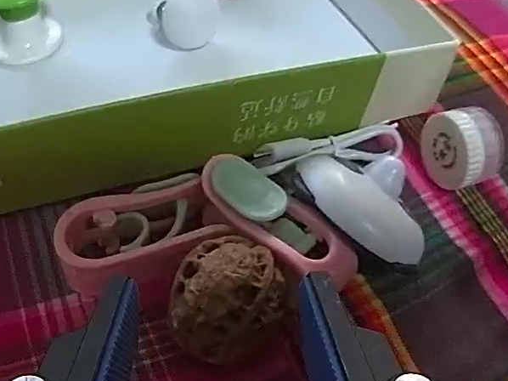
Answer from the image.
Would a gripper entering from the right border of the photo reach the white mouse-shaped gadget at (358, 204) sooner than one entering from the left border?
yes
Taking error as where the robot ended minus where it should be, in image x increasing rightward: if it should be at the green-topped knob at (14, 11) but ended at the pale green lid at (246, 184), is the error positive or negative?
positive
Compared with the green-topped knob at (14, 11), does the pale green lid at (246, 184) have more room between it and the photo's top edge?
yes
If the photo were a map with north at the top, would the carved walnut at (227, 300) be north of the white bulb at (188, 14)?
no
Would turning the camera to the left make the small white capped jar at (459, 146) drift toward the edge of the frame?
yes
